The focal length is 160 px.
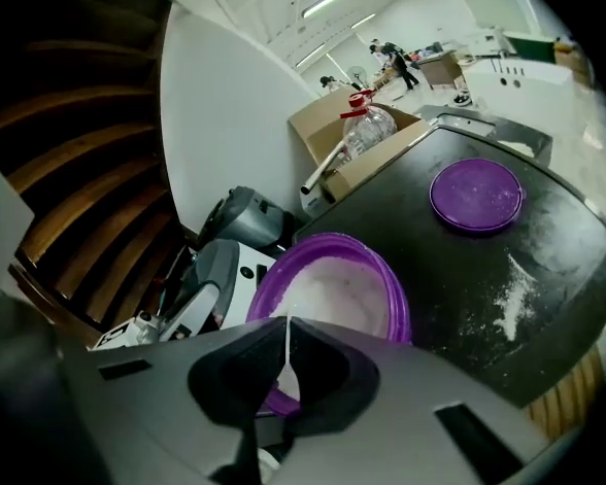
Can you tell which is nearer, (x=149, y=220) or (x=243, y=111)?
(x=243, y=111)

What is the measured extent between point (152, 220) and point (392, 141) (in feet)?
6.00

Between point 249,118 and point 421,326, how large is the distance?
139.2cm

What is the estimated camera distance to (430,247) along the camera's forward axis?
0.22m

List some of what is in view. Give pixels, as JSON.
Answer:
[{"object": "white plastic scoop", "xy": [290, 379]}]

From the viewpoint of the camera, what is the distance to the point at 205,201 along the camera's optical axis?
129.3cm

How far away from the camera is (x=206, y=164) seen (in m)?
1.07

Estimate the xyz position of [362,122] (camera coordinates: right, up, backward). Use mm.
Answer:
(245, 481, -516)

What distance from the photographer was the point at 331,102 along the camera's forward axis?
34.48 inches

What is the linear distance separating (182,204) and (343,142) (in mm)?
1492

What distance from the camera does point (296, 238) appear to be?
20.55 inches

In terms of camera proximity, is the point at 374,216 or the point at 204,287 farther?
the point at 374,216

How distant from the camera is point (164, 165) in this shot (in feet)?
3.11

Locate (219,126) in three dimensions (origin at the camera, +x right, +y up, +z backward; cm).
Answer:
(-61.5, 88.1, -90.5)

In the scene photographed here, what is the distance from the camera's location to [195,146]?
0.95m

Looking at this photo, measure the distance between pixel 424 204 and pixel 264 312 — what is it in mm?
333

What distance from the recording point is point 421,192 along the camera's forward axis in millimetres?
274

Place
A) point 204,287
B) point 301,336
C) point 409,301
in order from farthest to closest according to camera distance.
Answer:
point 409,301
point 204,287
point 301,336
